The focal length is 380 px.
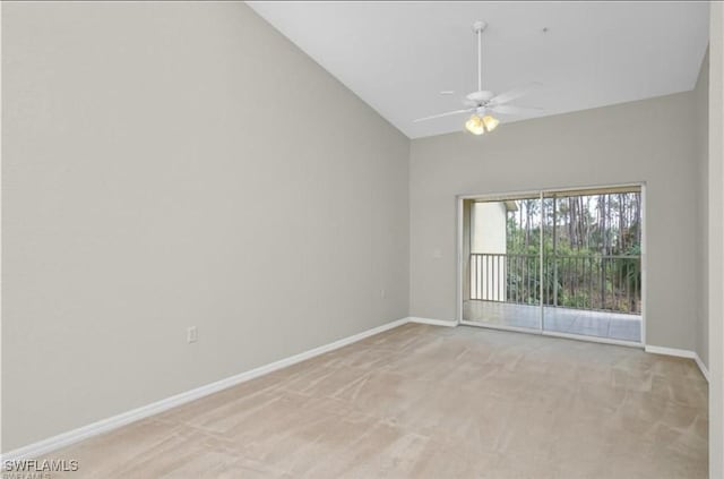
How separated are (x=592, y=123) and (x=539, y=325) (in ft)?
9.45

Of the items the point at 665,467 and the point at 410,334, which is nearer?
the point at 665,467

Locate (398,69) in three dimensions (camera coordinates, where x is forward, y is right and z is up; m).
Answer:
(4.56, 0.44, 2.04)

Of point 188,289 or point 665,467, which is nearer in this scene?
point 665,467

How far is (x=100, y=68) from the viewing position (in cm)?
263

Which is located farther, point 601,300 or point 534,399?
point 601,300

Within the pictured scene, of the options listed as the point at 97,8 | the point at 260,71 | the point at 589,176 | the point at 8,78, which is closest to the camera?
the point at 8,78

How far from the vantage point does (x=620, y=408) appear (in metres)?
3.06

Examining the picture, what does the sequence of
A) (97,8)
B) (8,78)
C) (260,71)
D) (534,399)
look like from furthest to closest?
(260,71) → (534,399) → (97,8) → (8,78)

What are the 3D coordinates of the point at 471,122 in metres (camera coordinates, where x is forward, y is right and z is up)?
(3.20, 0.92, 0.98)

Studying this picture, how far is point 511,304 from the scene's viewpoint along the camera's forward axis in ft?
20.3

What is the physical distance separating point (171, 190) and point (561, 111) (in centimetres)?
486

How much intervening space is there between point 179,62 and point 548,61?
12.0 ft

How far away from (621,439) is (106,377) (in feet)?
11.7

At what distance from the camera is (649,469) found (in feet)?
7.27

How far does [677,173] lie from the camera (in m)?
4.45

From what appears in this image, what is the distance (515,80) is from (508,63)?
0.34 meters

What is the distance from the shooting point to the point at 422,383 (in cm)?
362

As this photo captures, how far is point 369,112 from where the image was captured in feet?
18.0

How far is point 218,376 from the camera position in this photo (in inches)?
135

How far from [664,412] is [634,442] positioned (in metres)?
0.71

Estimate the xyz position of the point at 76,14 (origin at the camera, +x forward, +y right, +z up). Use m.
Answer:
(2.51, -1.89, 1.49)

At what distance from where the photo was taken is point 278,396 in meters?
3.27
